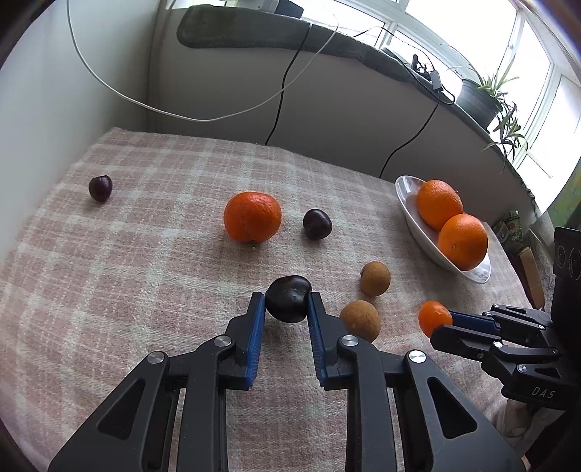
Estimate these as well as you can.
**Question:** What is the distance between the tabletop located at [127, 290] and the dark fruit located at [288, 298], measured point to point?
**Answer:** 10.0 cm

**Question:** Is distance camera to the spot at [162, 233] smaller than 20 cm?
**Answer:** yes

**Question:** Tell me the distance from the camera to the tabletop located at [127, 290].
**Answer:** 11.0 cm

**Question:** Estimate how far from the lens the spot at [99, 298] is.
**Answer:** 10.0 cm

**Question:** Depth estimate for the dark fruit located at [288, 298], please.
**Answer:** 11.5 cm

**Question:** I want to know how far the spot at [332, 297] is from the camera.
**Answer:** 15.5 cm

